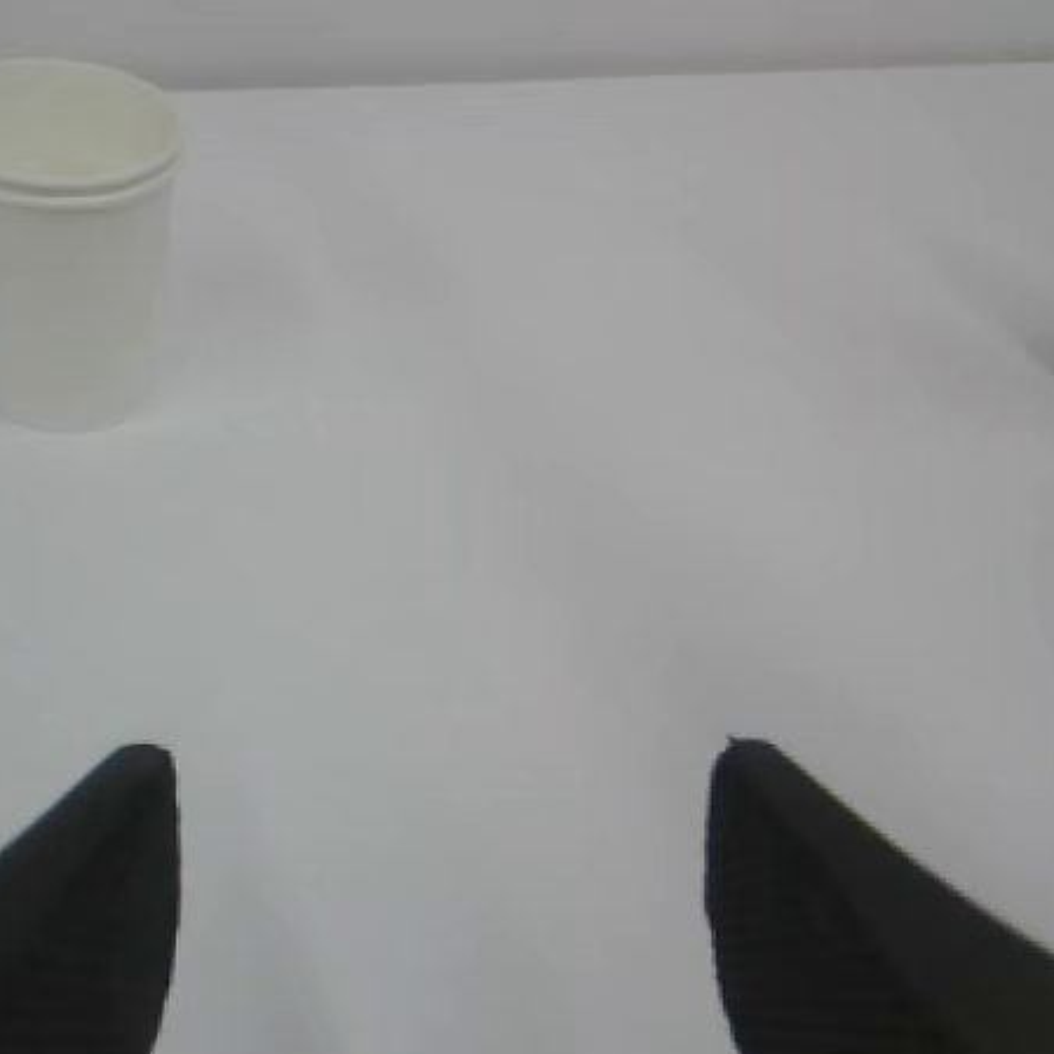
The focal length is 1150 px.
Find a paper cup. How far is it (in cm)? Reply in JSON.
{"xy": [52, 153], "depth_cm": 34.3}
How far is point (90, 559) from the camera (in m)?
0.319
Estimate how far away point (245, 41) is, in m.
0.563
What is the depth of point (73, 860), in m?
0.093
